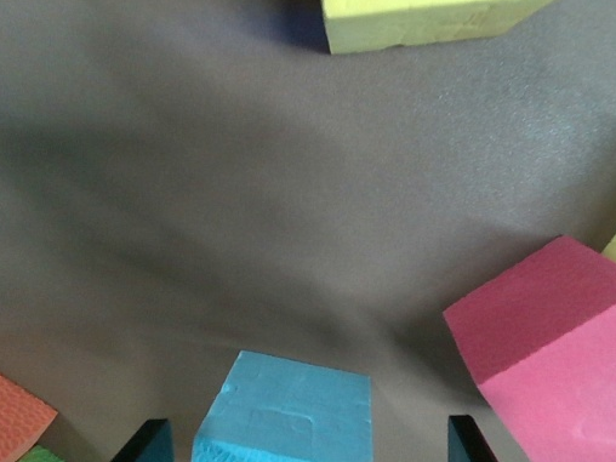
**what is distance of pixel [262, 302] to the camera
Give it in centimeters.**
20.3 cm

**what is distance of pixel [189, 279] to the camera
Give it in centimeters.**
20.4 cm

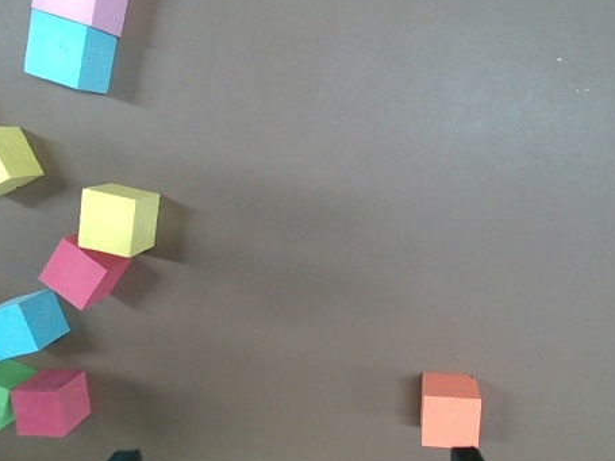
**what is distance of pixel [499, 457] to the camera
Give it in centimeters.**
59.1 cm

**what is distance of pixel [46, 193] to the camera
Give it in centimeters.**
62.9 cm

